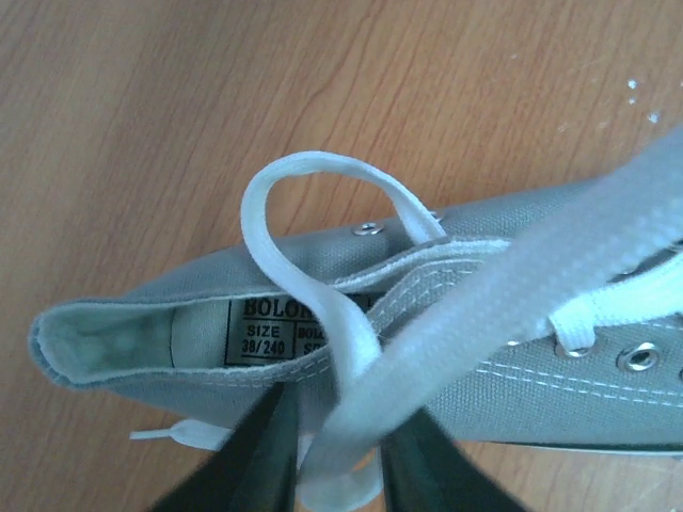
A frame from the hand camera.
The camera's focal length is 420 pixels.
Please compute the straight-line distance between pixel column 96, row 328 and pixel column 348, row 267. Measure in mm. 65 mm
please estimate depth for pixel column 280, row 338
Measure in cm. 14.7 cm
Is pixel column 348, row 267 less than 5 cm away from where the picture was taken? no
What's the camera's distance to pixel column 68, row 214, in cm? 18.8 cm
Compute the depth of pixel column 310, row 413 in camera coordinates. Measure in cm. 10.4 cm
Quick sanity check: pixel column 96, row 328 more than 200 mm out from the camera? no
